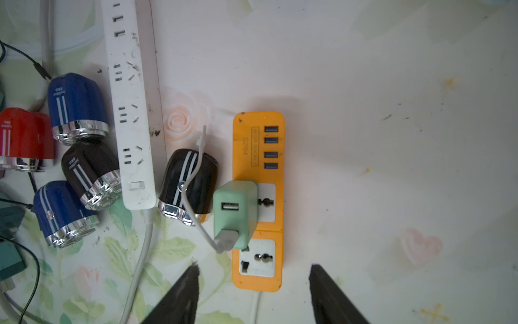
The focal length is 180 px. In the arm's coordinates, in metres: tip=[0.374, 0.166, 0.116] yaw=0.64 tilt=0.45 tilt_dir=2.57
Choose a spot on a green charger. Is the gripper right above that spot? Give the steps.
Green charger: at (235, 213)
Spot straight below the gripper: (268, 223)
Error right in the image ≈ -0.019 m
Error up in the image ≈ 0.021 m
Image right, in the arm's axes = (cos(yaw), sin(yaw)) = (cos(0.64), sin(0.64)) = (0.802, 0.597)
Image up, in the arm's axes = (-sin(yaw), cos(yaw)) = (-0.597, 0.802)
Move = error right * image right + error up * image up = -0.019 * (0.802, 0.597) + 0.021 * (-0.597, 0.802) = (-0.028, 0.005) m
Target = tip + move = (0.374, 0.166) + (-0.028, 0.005) = (0.346, 0.171) m
Distance to move = sqrt((-0.028)^2 + 0.005^2) = 0.028 m
Lined up (within 0.02 m)? 0.028 >= 0.02, so no
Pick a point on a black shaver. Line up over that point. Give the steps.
Black shaver: at (202, 186)
Spot straight below the gripper: (268, 223)
Error right in the image ≈ -0.067 m
Error up in the image ≈ 0.030 m
Image right, in the arm's axes = (cos(yaw), sin(yaw)) = (cos(0.64), sin(0.64)) = (0.802, 0.597)
Image up, in the arm's axes = (-sin(yaw), cos(yaw)) = (-0.597, 0.802)
Move = error right * image right + error up * image up = -0.067 * (0.802, 0.597) + 0.030 * (-0.597, 0.802) = (-0.072, -0.016) m
Target = tip + move = (0.374, 0.166) + (-0.072, -0.016) = (0.302, 0.150) m
Distance to move = sqrt((-0.072)^2 + (-0.016)^2) = 0.074 m
Lined up already (within 0.02 m)? 0.074 >= 0.02, so no
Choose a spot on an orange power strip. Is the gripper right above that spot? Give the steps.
Orange power strip: at (258, 139)
Spot straight below the gripper: (268, 223)
Error right in the image ≈ -0.011 m
Error up in the image ≈ 0.073 m
Image right, in the arm's axes = (cos(yaw), sin(yaw)) = (cos(0.64), sin(0.64)) = (0.802, 0.597)
Image up, in the arm's axes = (-sin(yaw), cos(yaw)) = (-0.597, 0.802)
Move = error right * image right + error up * image up = -0.011 * (0.802, 0.597) + 0.073 * (-0.597, 0.802) = (-0.052, 0.052) m
Target = tip + move = (0.374, 0.166) + (-0.052, 0.052) = (0.322, 0.218) m
Distance to move = sqrt((-0.052)^2 + 0.052^2) = 0.074 m
Lined up (within 0.02 m)? 0.074 >= 0.02, so no
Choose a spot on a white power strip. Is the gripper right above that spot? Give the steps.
White power strip: at (131, 112)
Spot straight below the gripper: (268, 223)
Error right in the image ≈ -0.149 m
Error up in the image ≈ 0.101 m
Image right, in the arm's axes = (cos(yaw), sin(yaw)) = (cos(0.64), sin(0.64)) = (0.802, 0.597)
Image up, in the arm's axes = (-sin(yaw), cos(yaw)) = (-0.597, 0.802)
Move = error right * image right + error up * image up = -0.149 * (0.802, 0.597) + 0.101 * (-0.597, 0.802) = (-0.180, -0.008) m
Target = tip + move = (0.374, 0.166) + (-0.180, -0.008) = (0.194, 0.158) m
Distance to move = sqrt((-0.180)^2 + (-0.008)^2) = 0.180 m
Lined up (within 0.02 m)? 0.180 >= 0.02, so no
